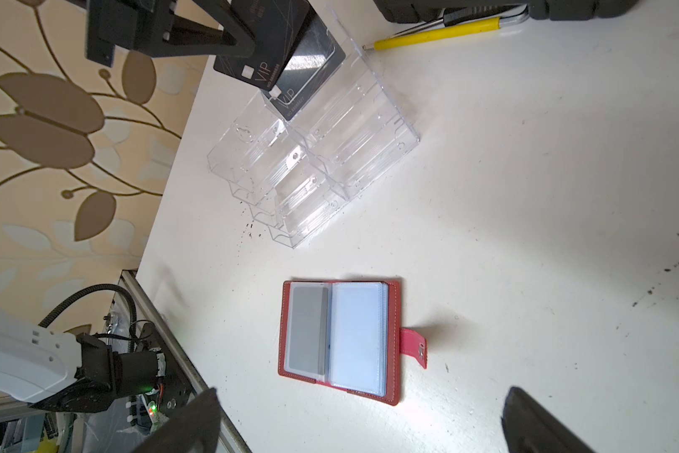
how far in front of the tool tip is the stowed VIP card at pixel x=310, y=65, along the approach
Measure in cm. It's 24.2 cm.
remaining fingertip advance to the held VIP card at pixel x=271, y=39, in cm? Around 23.7 cm forward.
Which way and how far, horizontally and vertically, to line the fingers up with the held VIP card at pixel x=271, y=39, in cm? Move the gripper 7.9 cm to the left and 13.0 cm up.
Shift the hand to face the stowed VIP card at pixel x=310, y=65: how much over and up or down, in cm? 4.6 cm to the left and 11.2 cm up, then it's aligned.
